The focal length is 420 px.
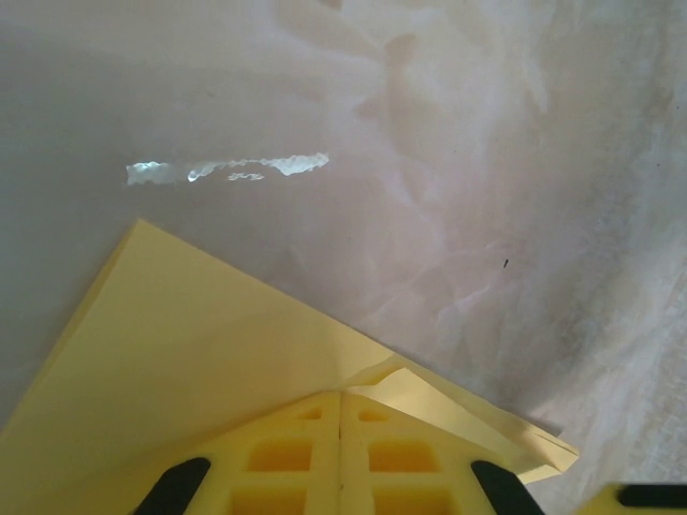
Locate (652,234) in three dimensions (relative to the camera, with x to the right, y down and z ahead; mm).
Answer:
(136, -11, 180)

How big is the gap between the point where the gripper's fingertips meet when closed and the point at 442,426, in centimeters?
4.1

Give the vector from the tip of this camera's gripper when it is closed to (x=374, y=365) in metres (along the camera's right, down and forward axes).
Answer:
(0.008, -0.011, 0.002)

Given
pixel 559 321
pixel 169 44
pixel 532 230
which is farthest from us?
pixel 559 321

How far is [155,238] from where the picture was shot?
0.061 metres

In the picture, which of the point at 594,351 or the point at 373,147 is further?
the point at 594,351

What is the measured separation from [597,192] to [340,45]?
11.2 centimetres

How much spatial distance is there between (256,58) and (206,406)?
2.25 inches

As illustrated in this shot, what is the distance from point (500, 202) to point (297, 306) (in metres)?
0.063

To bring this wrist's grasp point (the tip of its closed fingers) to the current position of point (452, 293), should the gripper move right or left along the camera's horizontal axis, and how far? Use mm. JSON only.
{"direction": "right", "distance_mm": 29}

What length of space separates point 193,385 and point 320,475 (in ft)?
0.084

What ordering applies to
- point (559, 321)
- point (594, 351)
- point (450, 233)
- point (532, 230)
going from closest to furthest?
point (450, 233) → point (532, 230) → point (559, 321) → point (594, 351)

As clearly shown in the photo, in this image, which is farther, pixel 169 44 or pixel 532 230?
pixel 532 230

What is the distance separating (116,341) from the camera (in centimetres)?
6.1

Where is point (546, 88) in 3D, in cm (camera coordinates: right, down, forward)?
(5.4, -4.5, 10.8)

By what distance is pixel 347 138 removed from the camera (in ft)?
0.250

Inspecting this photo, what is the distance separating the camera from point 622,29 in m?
0.122

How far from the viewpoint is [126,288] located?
0.060 metres

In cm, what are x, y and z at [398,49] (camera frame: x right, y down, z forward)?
(1.2, -3.9, 7.8)

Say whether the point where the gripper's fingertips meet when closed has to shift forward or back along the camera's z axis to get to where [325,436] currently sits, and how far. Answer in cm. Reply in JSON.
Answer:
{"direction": "back", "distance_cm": 2.2}

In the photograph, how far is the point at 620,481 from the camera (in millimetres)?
253

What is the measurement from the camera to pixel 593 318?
0.165 m

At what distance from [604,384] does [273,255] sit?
18.9cm

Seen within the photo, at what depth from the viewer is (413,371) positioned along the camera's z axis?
0.105 m

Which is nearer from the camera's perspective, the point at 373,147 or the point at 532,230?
the point at 373,147

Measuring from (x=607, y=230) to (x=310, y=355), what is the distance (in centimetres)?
12.7

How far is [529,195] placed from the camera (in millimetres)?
116
